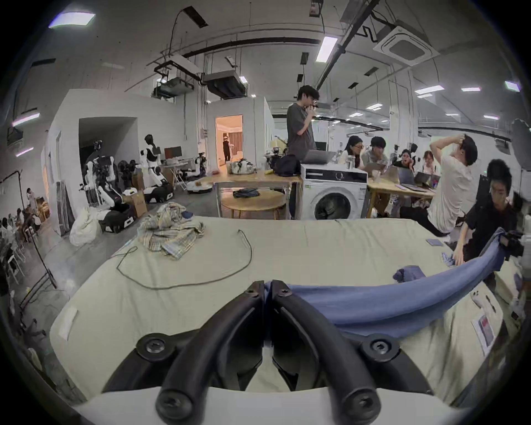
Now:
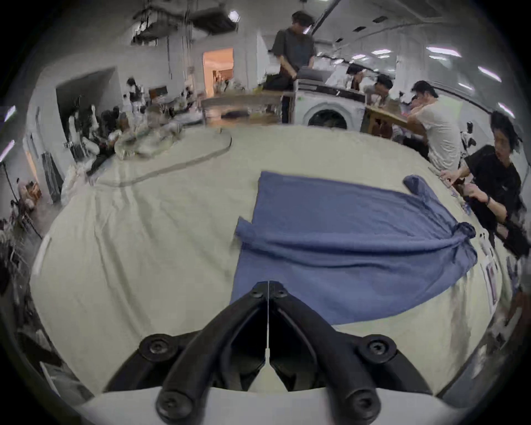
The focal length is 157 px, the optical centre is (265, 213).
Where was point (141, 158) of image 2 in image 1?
[167, 255]
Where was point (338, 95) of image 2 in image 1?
[342, 178]
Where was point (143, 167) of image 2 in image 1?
[174, 270]
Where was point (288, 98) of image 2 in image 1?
[296, 184]
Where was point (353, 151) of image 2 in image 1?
[356, 253]
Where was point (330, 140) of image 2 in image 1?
[336, 241]
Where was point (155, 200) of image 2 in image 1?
[196, 316]
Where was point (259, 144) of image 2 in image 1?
[275, 256]
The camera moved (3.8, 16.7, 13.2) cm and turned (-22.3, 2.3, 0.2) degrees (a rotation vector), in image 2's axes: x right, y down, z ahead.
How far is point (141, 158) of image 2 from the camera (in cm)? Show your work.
Same point in image 1: (167, 255)
Lens distortion: too large to triangulate
Depth by eye ~ 46.8 cm
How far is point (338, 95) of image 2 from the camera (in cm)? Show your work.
Same point in image 1: (342, 178)
Lens distortion: too large to triangulate
Depth by eye ~ 89.3 cm
